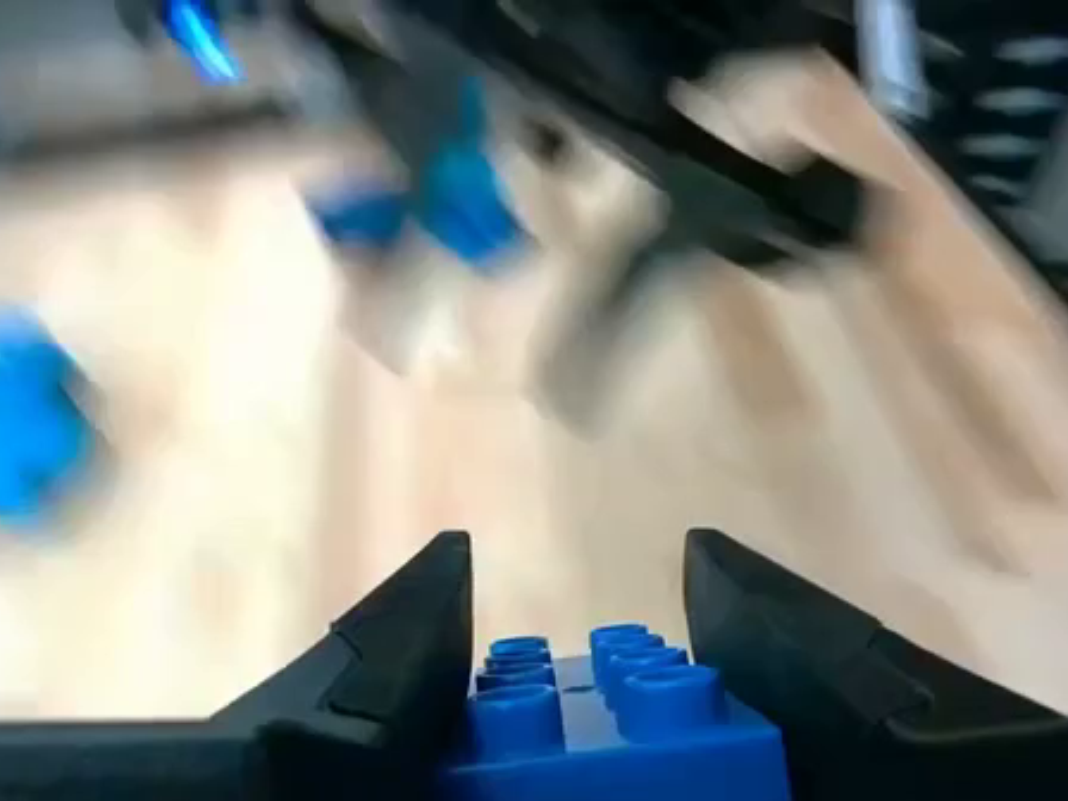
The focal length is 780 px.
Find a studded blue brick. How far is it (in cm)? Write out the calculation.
Location: (642, 773)
Edge pixels: (463, 741), (780, 741)
Span in the image = 780 - 463 = 317 px
Actual span ~ 3.0 cm
Depth = focal length * actual span / span in the image = 780 * 3.0 / 317 = 7.4 cm
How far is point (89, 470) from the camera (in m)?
0.41
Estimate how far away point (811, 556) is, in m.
0.33
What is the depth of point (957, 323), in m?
0.41
